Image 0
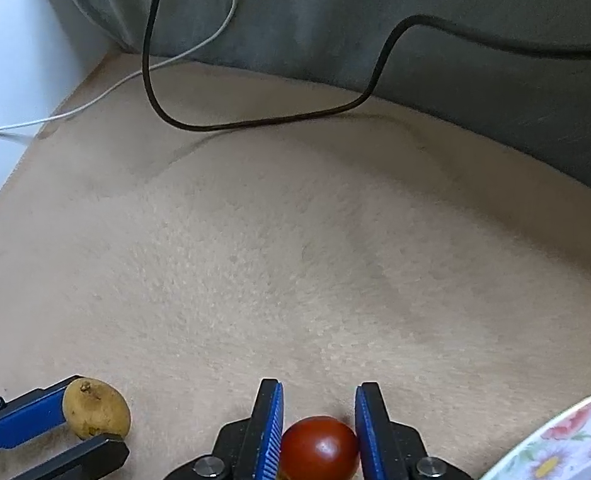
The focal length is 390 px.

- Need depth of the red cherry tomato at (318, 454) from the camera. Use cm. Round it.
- About 10 centimeters.
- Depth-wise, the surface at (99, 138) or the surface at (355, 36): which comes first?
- The surface at (355, 36).
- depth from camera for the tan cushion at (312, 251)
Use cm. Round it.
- About 17 centimeters.
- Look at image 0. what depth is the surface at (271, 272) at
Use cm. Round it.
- About 17 centimeters.
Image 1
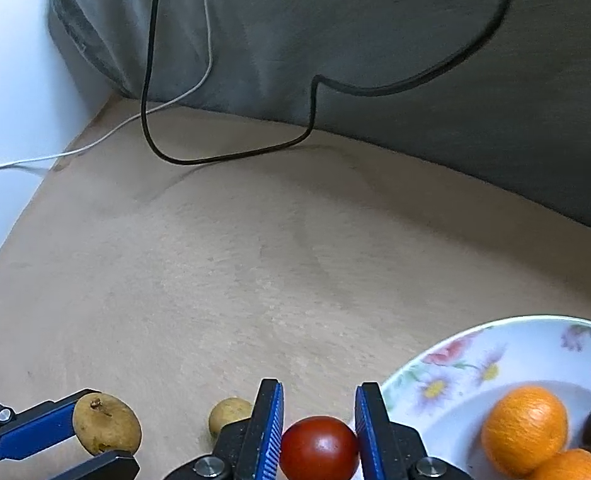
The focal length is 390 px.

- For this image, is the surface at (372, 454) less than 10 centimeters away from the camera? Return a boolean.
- True
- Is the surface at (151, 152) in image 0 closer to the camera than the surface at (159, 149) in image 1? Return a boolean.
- True
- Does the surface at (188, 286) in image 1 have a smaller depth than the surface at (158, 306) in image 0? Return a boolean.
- False
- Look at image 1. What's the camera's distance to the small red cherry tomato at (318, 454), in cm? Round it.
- About 10 centimeters.
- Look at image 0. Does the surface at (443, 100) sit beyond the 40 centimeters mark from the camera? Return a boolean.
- False
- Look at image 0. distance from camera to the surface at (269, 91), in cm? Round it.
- About 23 centimeters.
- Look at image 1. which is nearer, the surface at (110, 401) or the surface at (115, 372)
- The surface at (110, 401).
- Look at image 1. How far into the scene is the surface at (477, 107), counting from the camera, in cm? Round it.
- About 18 centimeters.
